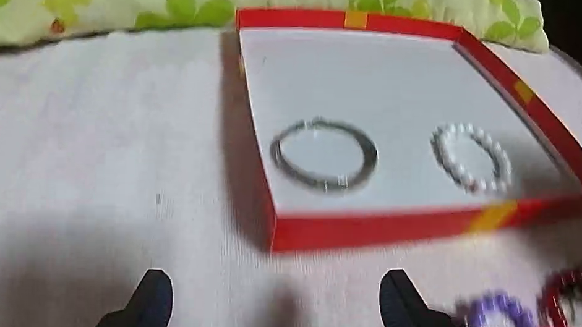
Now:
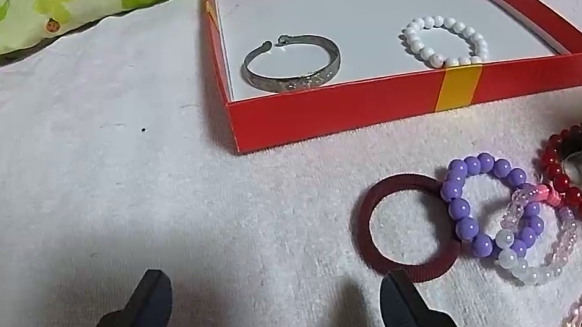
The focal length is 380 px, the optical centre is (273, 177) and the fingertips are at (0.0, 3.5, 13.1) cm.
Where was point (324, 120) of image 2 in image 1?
[358, 236]
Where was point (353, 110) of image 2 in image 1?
[385, 230]
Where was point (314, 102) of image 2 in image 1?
[355, 220]
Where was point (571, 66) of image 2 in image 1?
out of view
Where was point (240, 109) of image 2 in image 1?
[287, 222]
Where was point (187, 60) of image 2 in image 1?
[207, 116]
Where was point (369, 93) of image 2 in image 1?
[404, 217]
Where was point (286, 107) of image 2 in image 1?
[328, 222]
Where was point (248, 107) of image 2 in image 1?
[295, 221]
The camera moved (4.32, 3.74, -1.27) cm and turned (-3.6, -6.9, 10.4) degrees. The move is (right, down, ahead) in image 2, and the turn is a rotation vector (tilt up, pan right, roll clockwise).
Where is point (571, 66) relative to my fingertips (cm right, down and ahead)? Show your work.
In image 1: out of view, so can't triangulate
Depth ≈ 18.8 cm
Right of the camera ≈ 19.9 cm
Down from the camera ≈ -7.5 cm
From the fingertips = (right, down, depth) - fingertips = (19.9, -7.5, 18.8) - (0.0, 3.5, 13.1) = (19.9, -11.0, 5.7) cm
Between the fingers? no
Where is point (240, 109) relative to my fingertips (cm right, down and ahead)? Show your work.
In image 1: (287, 222)
Lens distortion: small
Corrected for the turn = (287, 222) rotated by (3.6, 6.9, -10.4) degrees = (339, 191)
Parallax in x = 339 - 240 = 99 px
Pixels from centre = 339 - 273 = 66 px
Depth = (focal length * move right - pixels from centre * move ahead) / parallax = (380 * 4.32 - 66 * (-1.27)) / 99 = (1641.6 - (-83.82)) / 99 = 1725.42 / 99 = 17.4 cm
Right of the camera = (x - centre x) * depth / focal length = (240 - 273) * 17.4 / 380 = -1.5 cm
Down from the camera = (y - centre y) * depth / focal length = (109 - 177) * 17.4 / 380 = -3.1 cm
From the fingertips = (right, down, depth) - fingertips = (-1.5, -3.1, 17.4) - (0.0, 3.5, 13.1) = (-1.5, -6.6, 4.3) cm
Between the fingers? no
